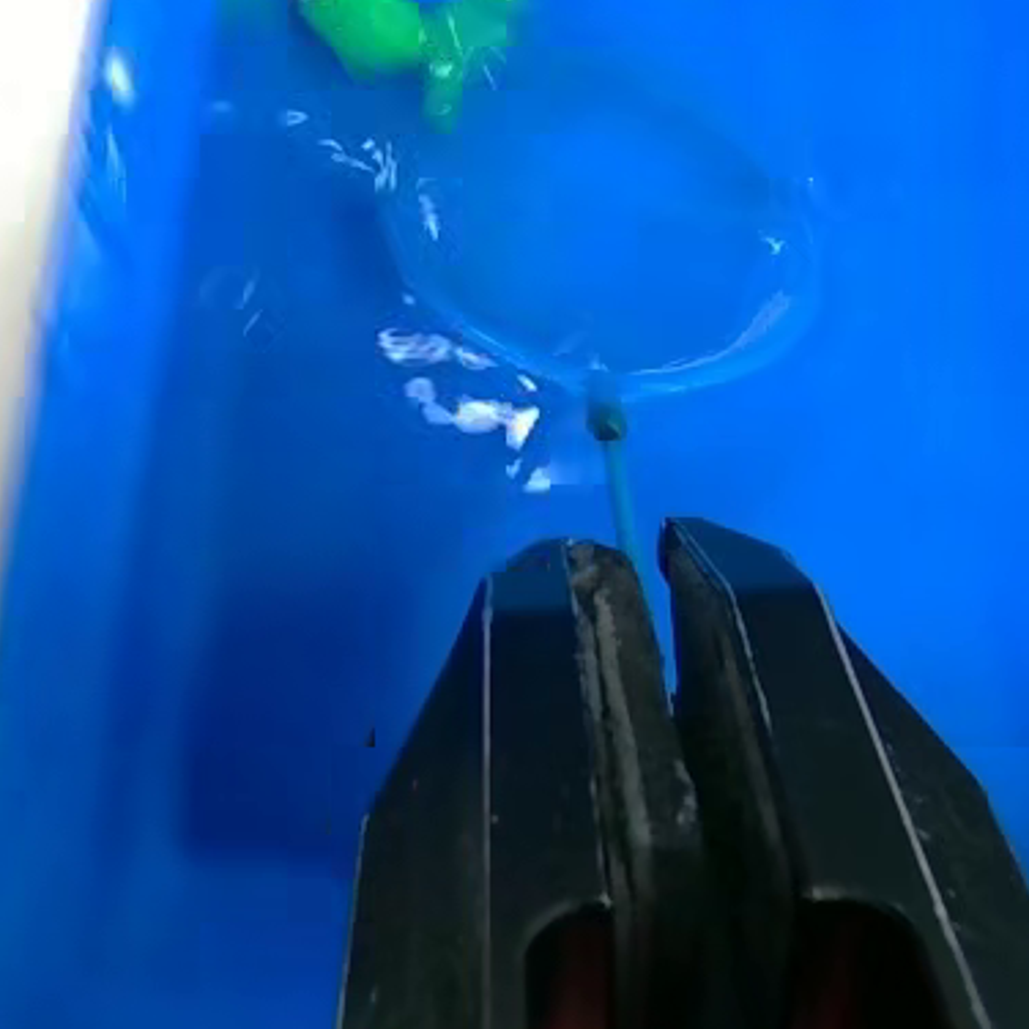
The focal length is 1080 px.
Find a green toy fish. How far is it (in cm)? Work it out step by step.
Location: (376, 28)
Opposite edges: (318, 36), (503, 56)
Apparent span = sqrt((503 - 318)^2 + (56 - 36)^2) = 186 px
Actual span ≈ 2.9 cm
Distance = focal length * actual span / apparent span = 1080 * 2.9 / 186 = 16.8 cm
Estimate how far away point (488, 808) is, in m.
0.060
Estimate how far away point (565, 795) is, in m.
0.061
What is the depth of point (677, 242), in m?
0.177
